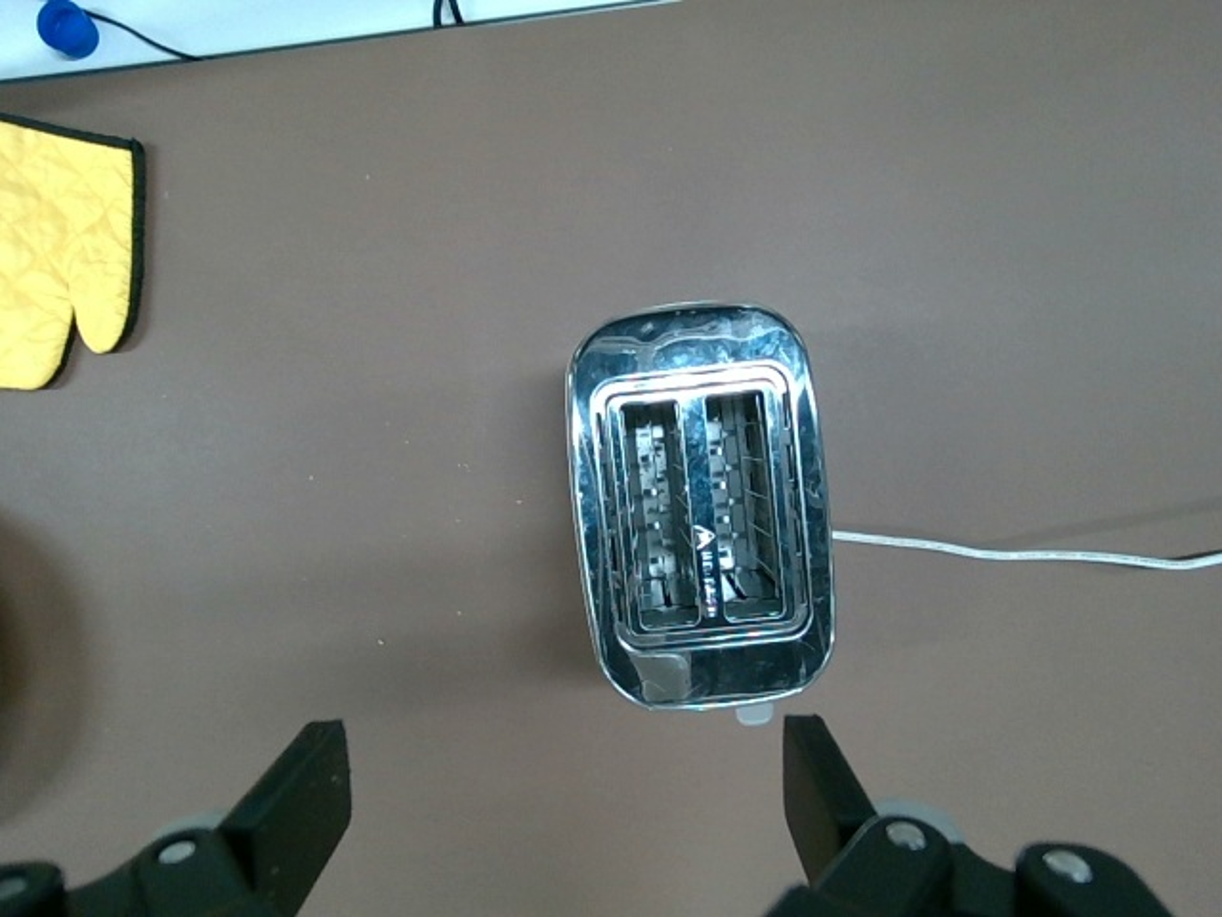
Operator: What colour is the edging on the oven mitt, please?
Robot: Black
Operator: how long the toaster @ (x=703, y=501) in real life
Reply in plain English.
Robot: Maybe 245 mm.
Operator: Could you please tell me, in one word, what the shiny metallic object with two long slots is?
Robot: Toaster
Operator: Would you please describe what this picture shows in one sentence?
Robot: A shiny two-slot toaster with a pale cord sits on a brownish-grey surface, with part of a yellow oven mitt at the left and black gripper fingers at the bottom edge.
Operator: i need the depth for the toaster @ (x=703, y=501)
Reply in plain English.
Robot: 450 mm, roughly.
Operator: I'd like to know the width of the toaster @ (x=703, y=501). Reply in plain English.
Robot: Something like 155 mm.
